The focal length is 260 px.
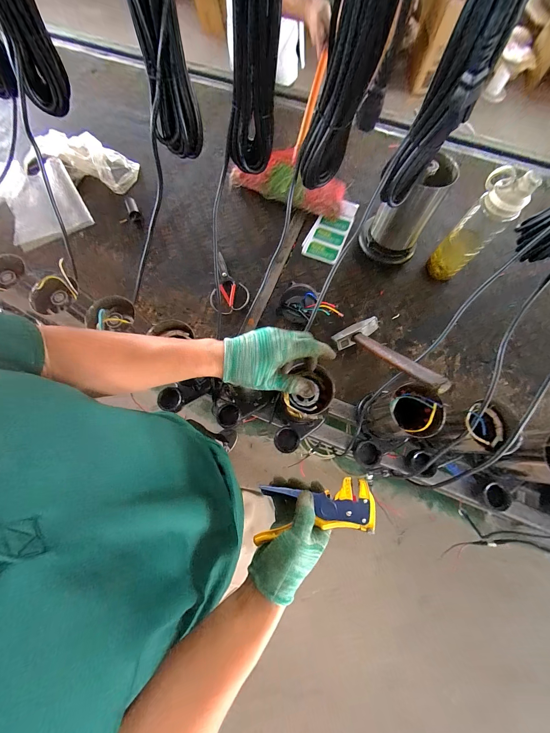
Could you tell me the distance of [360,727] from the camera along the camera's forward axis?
1.03 m

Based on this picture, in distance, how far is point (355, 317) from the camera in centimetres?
68.1

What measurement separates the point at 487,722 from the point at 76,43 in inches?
110.98

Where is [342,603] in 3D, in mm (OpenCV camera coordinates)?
(297, 1047, 1157)

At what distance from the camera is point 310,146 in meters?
0.38

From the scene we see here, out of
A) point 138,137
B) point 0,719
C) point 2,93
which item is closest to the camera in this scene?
point 0,719

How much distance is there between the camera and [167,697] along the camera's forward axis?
26.4 cm

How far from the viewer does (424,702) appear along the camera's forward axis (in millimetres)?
1009

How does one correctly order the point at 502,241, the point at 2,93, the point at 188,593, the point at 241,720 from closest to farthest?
the point at 188,593 < the point at 2,93 < the point at 502,241 < the point at 241,720

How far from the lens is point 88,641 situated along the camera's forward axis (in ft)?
0.53

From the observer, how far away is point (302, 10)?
2.918 feet

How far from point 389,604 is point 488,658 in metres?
0.37

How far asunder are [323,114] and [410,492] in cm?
147.0

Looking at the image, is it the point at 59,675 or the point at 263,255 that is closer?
the point at 59,675

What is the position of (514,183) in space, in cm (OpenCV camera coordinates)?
(44.6, -34.0, 48.6)

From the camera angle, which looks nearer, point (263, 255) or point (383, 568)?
point (263, 255)

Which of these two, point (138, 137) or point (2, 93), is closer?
point (2, 93)

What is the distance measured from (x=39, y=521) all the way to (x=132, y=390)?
229 mm

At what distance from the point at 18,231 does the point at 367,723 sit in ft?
6.88

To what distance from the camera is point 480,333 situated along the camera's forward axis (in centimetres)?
66.1

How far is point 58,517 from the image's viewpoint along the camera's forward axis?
180 millimetres

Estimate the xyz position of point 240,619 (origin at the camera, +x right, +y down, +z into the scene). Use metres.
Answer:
(-0.041, 0.296, 0.305)

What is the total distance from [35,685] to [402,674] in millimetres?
1548
